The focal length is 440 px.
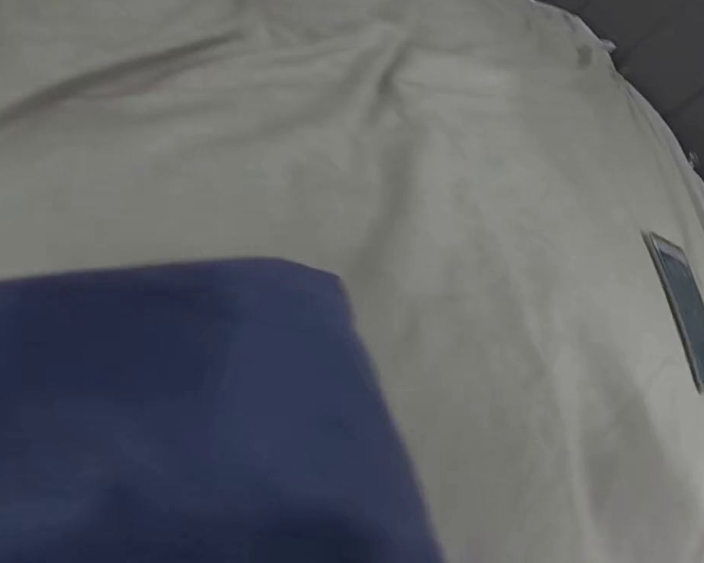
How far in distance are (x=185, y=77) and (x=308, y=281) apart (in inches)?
5.21

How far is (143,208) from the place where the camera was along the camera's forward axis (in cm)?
16.1

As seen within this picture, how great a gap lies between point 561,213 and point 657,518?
21.8 cm

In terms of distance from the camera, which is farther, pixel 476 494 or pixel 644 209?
pixel 644 209

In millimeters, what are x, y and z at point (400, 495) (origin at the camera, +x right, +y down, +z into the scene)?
(16, 72, 135)

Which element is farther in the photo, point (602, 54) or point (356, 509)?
point (602, 54)

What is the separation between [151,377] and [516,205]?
0.235 metres

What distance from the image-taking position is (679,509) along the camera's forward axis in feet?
0.661

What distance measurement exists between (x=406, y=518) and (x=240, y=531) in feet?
0.184

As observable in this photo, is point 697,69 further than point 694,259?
Yes

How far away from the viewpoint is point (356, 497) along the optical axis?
0.424 feet

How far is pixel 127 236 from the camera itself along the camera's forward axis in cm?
15.1

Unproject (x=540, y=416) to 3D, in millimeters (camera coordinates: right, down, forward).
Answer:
(90, 62, 188)

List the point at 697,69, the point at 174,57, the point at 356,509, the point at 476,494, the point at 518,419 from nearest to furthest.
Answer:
the point at 356,509 → the point at 476,494 → the point at 518,419 → the point at 174,57 → the point at 697,69

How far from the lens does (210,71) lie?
215 mm

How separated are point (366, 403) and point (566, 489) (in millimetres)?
112

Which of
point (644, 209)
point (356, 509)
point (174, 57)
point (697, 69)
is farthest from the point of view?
point (697, 69)

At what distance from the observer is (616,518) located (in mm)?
176

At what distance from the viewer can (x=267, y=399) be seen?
0.139 meters

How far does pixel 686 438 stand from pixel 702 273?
0.787ft

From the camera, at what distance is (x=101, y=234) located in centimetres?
14.7

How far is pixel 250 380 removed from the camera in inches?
5.55

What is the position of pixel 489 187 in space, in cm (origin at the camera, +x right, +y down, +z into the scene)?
(8.4, -6.1, 26.5)
